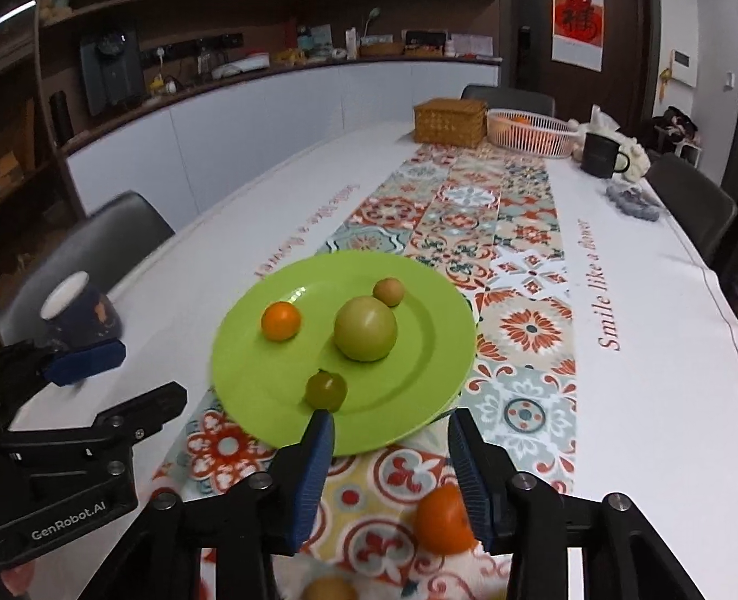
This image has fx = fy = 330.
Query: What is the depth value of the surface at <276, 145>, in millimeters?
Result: It's about 1348 mm away.
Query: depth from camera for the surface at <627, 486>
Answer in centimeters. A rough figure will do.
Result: Its depth is about 15 cm.
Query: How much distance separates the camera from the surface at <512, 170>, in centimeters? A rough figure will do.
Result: Around 59 cm.
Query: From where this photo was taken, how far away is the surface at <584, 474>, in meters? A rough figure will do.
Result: It's about 0.17 m away.
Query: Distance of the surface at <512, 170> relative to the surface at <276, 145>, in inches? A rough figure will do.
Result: Just about 44 in.
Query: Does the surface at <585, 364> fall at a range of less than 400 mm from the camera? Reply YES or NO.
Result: YES
